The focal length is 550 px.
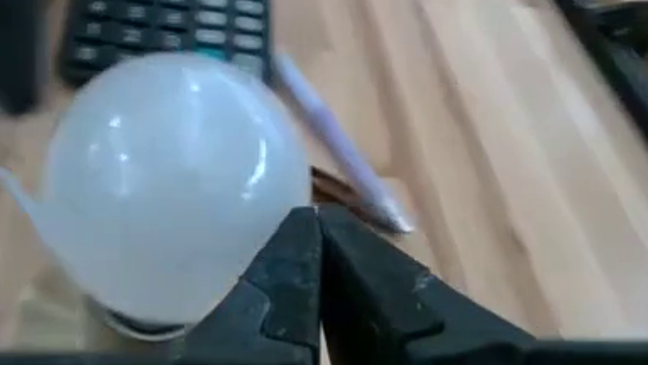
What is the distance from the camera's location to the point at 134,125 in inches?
4.70

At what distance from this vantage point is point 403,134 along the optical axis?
341 millimetres

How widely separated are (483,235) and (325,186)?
0.092 m

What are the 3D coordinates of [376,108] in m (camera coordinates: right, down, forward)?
(0.032, -0.046, 0.347)

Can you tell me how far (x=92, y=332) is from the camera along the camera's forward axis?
216 millimetres

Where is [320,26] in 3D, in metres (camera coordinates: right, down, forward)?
(-0.003, -0.109, 0.379)

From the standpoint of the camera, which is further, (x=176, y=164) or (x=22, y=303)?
(x=22, y=303)

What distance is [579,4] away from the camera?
47.9 centimetres

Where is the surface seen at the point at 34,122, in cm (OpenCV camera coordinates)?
(-14.5, -3.0, 26.2)

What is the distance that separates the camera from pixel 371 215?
0.952 ft

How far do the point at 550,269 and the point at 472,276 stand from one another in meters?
0.050

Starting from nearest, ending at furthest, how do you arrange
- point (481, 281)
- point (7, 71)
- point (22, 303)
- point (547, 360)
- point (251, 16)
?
point (547, 360)
point (7, 71)
point (22, 303)
point (481, 281)
point (251, 16)

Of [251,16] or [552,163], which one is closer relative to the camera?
[251,16]

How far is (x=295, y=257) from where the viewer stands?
8.2cm

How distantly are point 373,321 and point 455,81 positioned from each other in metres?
0.341

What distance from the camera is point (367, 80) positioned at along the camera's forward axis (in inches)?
14.22

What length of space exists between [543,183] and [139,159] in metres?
0.295

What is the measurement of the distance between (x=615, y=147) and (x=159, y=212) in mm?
369

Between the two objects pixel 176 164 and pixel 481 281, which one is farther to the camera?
pixel 481 281

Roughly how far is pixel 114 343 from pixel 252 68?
0.164m

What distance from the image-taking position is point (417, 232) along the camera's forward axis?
299 millimetres

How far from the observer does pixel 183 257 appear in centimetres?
11.7

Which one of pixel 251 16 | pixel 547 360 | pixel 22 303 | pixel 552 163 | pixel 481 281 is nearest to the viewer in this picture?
pixel 547 360
